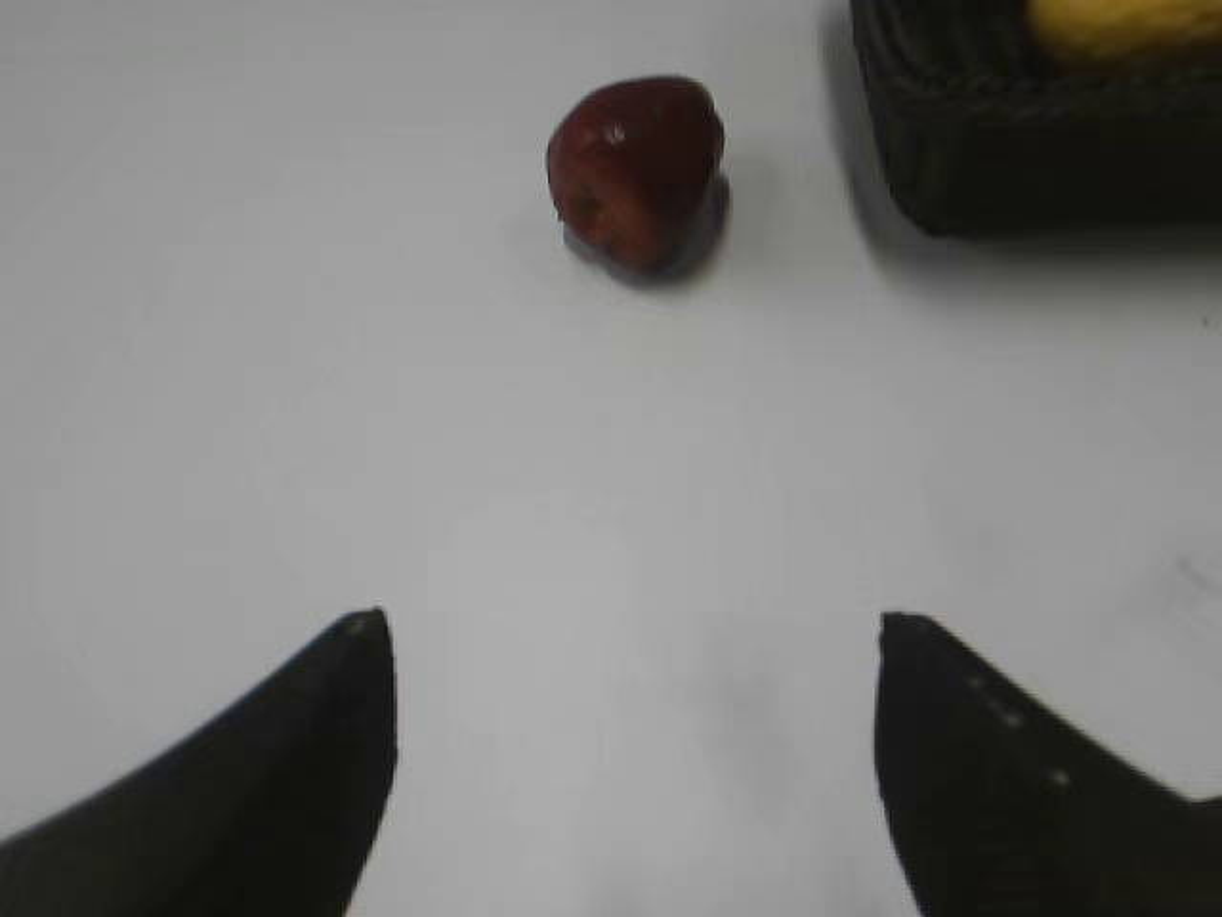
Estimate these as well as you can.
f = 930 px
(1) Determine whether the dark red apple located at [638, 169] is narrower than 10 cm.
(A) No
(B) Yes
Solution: (B) Yes
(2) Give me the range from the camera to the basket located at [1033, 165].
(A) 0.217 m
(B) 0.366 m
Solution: (B) 0.366 m
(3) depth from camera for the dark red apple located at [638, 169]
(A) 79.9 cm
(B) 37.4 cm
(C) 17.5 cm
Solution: (B) 37.4 cm
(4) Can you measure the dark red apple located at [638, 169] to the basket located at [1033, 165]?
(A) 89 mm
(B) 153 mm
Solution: (B) 153 mm
